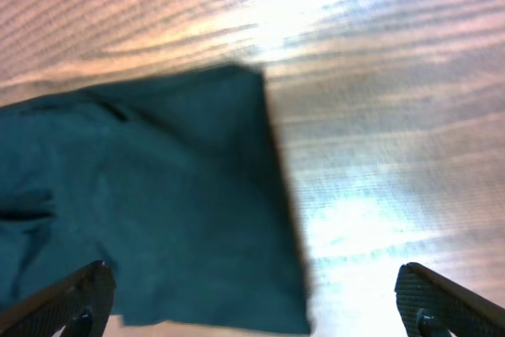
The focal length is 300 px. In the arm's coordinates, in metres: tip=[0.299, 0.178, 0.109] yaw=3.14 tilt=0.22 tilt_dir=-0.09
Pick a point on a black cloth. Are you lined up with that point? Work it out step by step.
Black cloth: pixel (119, 173)
Spot straight below the gripper: (295, 150)
Gap right in the picture: about -0.136 m
Gap up in the picture: about -0.029 m
Picture right, in the arm's axes = (cos(yaw), sin(yaw)) = (cos(3.14), sin(3.14)) = (-1.000, 0.002)
Picture up, in the arm's axes = (-sin(yaw), cos(yaw)) = (-0.002, -1.000)
Move = gap right * picture right + gap up * picture up = -0.136 * (-1.000, 0.002) + (-0.029) * (-0.002, -1.000) = (0.136, 0.029) m
New position = tip + move = (0.299, 0.178) + (0.136, 0.029) = (0.435, 0.207) m
Distance to move = sqrt(0.136^2 + 0.029^2) = 0.139 m
Lined up (within 0.02 m)? 0.139 >= 0.02, so no
